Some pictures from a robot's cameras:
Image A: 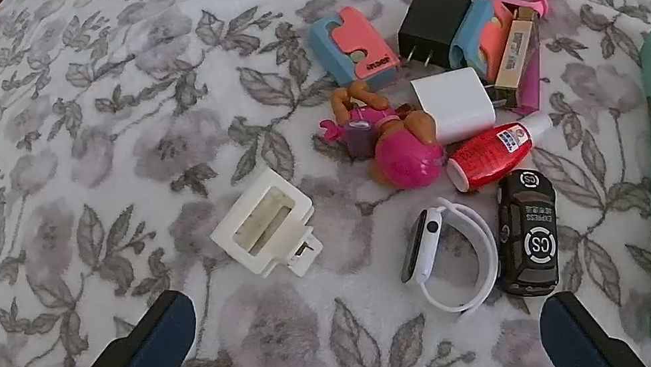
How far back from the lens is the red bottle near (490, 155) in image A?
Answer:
23.0 centimetres
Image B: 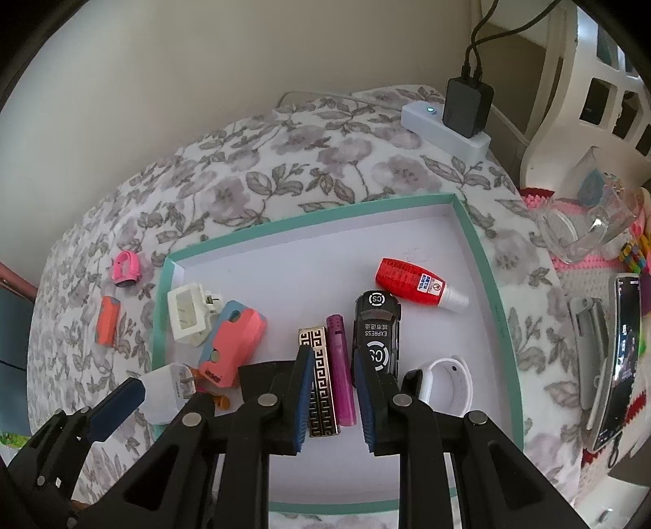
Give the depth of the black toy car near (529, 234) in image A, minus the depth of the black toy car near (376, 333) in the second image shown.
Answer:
3.9 centimetres
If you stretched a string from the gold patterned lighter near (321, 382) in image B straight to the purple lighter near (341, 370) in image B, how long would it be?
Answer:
1.7 centimetres
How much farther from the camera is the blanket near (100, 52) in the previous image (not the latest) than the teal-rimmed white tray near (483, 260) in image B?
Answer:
16.5 centimetres
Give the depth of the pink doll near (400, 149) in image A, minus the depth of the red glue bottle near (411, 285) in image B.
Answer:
4.1 centimetres
